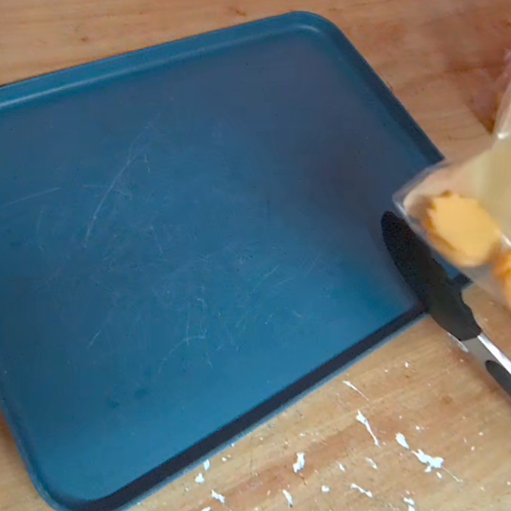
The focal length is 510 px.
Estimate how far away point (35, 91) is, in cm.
36.9
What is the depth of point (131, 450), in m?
0.28
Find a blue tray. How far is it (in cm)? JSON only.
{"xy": [156, 194], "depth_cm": 35.5}
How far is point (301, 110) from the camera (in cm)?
42.2
